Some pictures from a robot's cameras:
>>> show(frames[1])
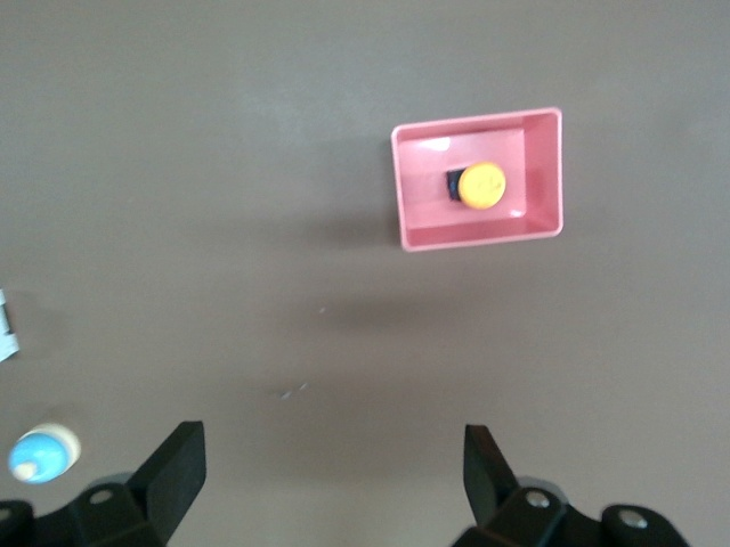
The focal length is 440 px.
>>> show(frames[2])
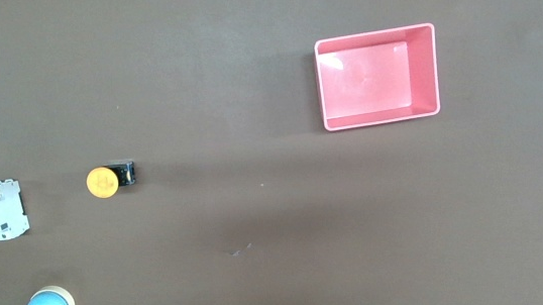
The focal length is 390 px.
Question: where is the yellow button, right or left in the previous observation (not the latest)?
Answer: right

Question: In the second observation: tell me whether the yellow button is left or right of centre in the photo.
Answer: left

